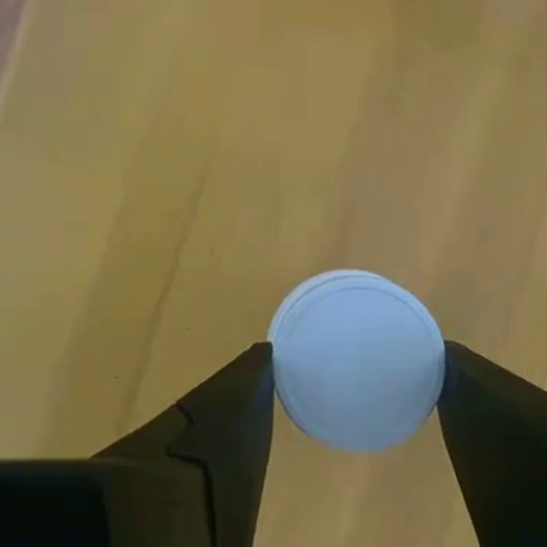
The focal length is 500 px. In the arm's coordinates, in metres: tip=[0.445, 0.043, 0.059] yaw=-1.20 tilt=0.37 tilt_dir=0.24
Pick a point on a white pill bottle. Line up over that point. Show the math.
White pill bottle: pixel (356, 360)
Spot straight below the gripper: (357, 361)
Gap right in the picture ~ -0.002 m
Gap up in the picture ~ 0.002 m
Picture right, in the arm's axes = (cos(yaw), sin(yaw)) = (cos(-1.20), sin(-1.20)) = (0.362, -0.932)
Picture up, in the arm's axes = (-sin(yaw), cos(yaw)) = (0.932, 0.362)
Move = gap right * picture right + gap up * picture up = -0.002 * (0.362, -0.932) + 0.002 * (0.932, 0.362) = (0.001, 0.003) m
New position = tip + move = (0.445, 0.043) + (0.001, 0.003) = (0.446, 0.046) m
Distance to move = sqrt(0.001**2 + 0.003**2) = 0.003 m
Lined up to begin with (within 0.02 m)? 0.003 < 0.02, so yes
